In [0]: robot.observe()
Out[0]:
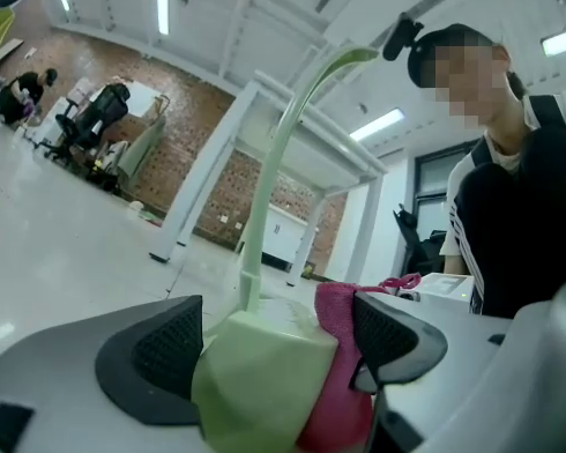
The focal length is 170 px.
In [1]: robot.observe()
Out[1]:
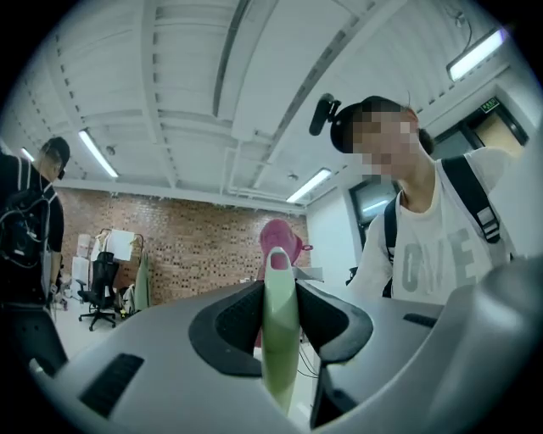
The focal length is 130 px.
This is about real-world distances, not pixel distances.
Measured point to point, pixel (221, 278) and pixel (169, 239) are four feet apart.
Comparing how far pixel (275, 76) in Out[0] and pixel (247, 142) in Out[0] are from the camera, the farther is pixel (275, 76) in Out[0].
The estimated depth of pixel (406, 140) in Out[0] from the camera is eight feet.
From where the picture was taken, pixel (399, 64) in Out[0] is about five feet away.
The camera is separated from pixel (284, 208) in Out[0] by ten feet.
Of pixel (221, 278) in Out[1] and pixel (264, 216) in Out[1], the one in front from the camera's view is pixel (221, 278) in Out[1].
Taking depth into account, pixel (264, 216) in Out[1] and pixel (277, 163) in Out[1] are four feet apart.
